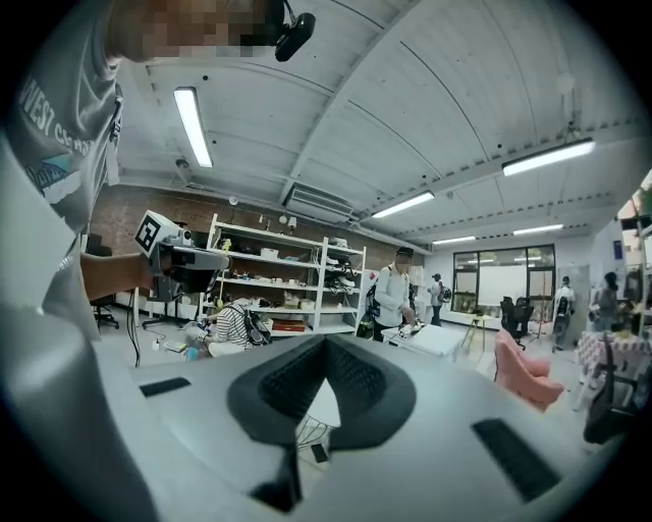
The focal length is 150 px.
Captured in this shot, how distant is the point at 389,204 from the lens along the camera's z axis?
2772 millimetres

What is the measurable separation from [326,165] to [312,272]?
2.042 metres

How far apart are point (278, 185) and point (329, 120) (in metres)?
1.699

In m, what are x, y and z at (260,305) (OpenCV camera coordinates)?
(-1.086, 0.755, 2.404)

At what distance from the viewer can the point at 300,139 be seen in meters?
1.579

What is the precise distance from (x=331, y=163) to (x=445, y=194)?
2.040m

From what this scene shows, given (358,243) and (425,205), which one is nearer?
(425,205)

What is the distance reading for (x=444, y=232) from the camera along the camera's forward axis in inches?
134.34

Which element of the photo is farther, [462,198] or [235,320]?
[462,198]

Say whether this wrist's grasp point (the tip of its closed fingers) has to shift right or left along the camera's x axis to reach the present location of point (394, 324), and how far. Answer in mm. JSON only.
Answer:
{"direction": "right", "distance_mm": 740}

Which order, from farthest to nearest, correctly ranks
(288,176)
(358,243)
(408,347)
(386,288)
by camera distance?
(358,243)
(288,176)
(386,288)
(408,347)

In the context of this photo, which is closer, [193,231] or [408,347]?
[408,347]

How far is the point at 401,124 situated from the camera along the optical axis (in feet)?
3.940

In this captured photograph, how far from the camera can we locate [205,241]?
2415 mm

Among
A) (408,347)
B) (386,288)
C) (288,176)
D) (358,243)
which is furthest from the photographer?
(358,243)

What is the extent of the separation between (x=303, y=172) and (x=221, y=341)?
2511mm

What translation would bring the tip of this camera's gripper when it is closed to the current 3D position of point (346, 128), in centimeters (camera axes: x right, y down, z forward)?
(24.2, -149.7, 128.5)

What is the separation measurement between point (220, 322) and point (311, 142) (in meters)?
2.075

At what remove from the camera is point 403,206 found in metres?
2.235

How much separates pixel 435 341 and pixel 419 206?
266.8 centimetres

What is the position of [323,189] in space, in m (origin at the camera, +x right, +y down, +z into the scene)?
(-0.038, -1.290, 2.655)

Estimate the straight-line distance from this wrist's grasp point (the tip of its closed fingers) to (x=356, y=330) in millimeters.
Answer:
3296

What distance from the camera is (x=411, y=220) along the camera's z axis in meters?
3.526

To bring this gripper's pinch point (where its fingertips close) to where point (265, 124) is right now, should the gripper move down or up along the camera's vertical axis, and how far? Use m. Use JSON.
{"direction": "up", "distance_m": 1.587}

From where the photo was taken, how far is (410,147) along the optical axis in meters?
1.470

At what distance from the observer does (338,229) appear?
3731mm

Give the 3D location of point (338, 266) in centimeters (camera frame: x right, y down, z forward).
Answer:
(26.0, 12.9, 302.2)
